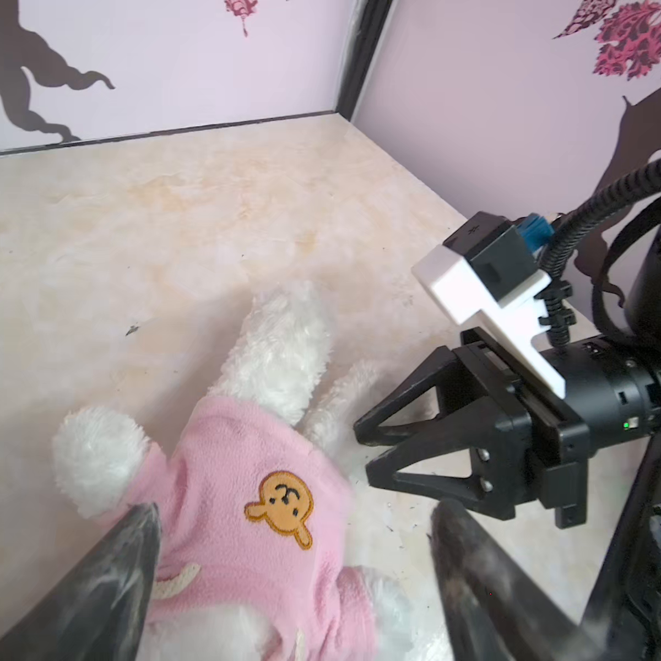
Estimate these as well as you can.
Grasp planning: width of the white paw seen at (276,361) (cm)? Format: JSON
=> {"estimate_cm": 6.8}
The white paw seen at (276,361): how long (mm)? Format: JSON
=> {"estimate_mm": 95}
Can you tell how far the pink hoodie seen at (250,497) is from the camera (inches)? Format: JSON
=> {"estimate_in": 8.1}
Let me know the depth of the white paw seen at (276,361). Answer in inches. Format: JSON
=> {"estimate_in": 10.2}
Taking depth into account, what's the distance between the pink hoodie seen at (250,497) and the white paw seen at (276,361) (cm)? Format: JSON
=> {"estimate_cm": 8.4}
